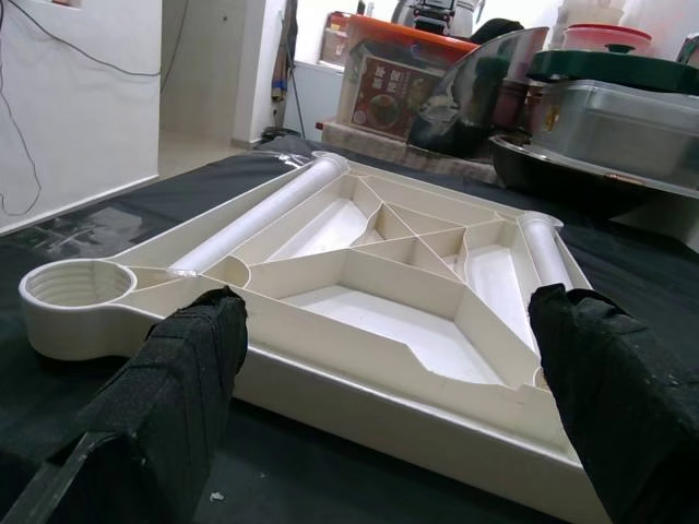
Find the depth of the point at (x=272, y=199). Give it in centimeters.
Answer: Depth: 40.8 cm.
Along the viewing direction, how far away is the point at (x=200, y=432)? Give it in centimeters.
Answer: Roughly 7.8 cm from the viewpoint.
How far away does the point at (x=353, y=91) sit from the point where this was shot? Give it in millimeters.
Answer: It's roughly 1152 mm from the lens.
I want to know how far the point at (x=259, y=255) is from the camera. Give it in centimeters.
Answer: 32.6 cm.
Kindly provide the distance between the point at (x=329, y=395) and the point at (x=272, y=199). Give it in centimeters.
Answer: Best guess: 24.8 cm.
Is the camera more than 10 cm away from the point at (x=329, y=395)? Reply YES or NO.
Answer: YES.
